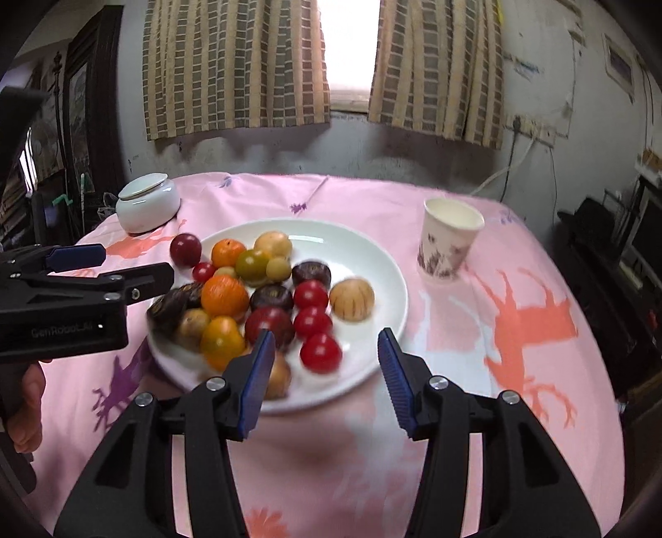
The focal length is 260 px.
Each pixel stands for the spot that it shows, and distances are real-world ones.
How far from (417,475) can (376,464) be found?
0.101 feet

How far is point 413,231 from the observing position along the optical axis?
36.2 centimetres

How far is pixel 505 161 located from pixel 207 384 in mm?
1088

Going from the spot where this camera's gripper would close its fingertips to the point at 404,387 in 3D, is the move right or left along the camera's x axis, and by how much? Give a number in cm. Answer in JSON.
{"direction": "right", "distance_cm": 2.6}

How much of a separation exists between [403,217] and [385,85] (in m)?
0.563

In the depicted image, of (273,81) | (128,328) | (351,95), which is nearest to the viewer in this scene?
(128,328)

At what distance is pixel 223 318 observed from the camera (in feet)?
0.605

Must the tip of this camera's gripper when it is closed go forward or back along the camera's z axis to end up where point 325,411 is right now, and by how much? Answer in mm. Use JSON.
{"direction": "forward", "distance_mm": 41}

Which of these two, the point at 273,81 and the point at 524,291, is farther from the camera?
the point at 273,81

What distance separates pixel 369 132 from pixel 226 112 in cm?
54.9

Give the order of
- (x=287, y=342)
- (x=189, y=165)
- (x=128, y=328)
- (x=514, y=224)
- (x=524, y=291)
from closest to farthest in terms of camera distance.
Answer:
(x=287, y=342), (x=128, y=328), (x=524, y=291), (x=514, y=224), (x=189, y=165)

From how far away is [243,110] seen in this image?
0.780 m

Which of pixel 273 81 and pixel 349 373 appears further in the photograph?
pixel 273 81

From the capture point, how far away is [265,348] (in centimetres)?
10.5

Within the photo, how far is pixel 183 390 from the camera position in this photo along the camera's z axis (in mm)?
171

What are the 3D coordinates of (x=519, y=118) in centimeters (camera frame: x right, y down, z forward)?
(72.8, -57.8, 62.6)

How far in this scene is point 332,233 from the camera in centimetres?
31.9

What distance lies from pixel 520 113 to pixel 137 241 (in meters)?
1.222

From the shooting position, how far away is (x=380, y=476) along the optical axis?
0.127 meters

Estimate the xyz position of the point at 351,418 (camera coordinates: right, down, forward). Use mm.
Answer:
(17, 109, 165)

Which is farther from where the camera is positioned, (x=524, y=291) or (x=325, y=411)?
(x=524, y=291)

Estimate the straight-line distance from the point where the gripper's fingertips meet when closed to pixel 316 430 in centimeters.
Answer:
8.5

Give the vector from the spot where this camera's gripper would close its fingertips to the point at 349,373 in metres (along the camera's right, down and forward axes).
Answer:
(0.015, 0.040, 0.049)

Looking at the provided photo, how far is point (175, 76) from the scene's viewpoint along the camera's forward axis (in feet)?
2.301

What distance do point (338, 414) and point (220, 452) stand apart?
0.458 feet

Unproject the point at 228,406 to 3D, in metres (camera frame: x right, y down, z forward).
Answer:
(-0.032, 0.044, 0.069)

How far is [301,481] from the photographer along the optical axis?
0.127m
